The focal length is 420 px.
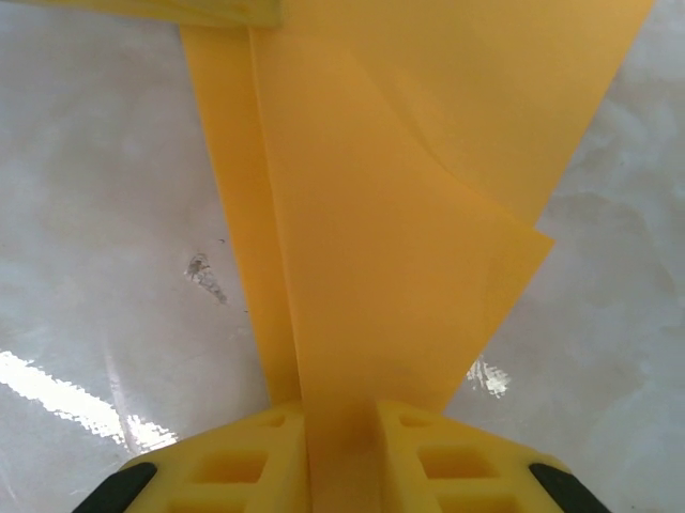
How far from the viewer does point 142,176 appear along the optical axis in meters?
0.092

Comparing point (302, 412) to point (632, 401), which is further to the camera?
point (632, 401)

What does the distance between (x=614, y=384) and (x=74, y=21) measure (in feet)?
0.496

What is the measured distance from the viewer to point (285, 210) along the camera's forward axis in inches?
3.68

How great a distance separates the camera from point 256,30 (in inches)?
3.75

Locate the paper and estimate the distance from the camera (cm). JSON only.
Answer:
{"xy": [385, 214], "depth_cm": 9.5}

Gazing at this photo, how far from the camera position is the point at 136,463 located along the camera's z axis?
64mm

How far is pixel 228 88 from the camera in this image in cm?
9.4

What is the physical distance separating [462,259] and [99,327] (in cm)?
8.2

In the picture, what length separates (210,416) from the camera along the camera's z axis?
9.2 centimetres

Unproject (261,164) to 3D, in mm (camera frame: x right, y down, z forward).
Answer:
(-18, -22, 94)

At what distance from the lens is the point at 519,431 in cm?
10.0

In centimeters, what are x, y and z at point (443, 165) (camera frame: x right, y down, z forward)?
(2.3, -2.2, 9.7)

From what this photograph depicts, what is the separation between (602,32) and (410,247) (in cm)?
7.2

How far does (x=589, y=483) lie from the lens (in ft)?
0.333

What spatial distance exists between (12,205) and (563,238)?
125mm
